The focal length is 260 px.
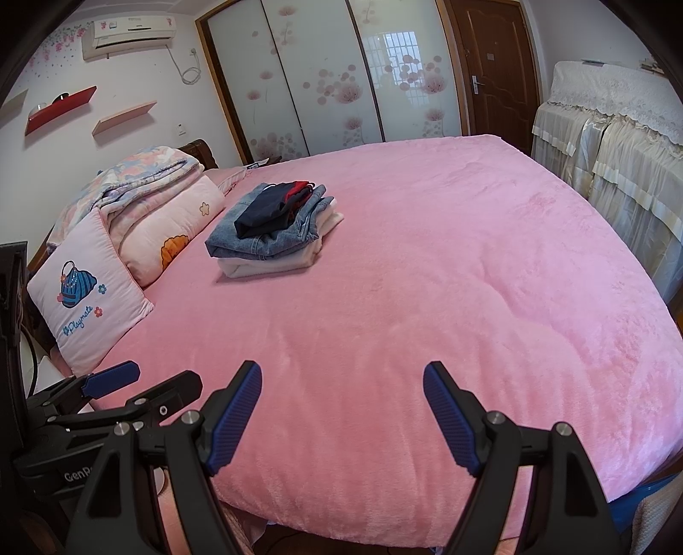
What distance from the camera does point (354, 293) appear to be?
48.5 cm

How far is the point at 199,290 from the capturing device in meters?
0.629

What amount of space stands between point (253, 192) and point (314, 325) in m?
0.499

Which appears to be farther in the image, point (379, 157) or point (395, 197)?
point (379, 157)

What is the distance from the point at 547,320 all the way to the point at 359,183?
811mm

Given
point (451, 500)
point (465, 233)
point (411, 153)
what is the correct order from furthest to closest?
point (411, 153), point (465, 233), point (451, 500)

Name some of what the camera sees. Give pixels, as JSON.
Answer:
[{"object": "embroidered pillow", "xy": [87, 295]}]

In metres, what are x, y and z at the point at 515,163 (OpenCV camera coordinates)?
(0.709, -0.537, 0.803)

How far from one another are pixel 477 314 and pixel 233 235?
0.541 m

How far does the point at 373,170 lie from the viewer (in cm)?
103.1

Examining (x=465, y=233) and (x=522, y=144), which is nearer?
(x=465, y=233)

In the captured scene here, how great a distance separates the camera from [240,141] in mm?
2148

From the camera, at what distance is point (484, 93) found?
5.919 feet

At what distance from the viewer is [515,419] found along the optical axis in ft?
0.795

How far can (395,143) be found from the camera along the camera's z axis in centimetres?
138.7

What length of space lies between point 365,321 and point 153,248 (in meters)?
0.807

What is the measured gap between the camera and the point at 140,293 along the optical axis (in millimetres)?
635

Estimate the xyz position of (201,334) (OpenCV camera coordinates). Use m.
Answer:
(-0.303, 0.085, 0.497)
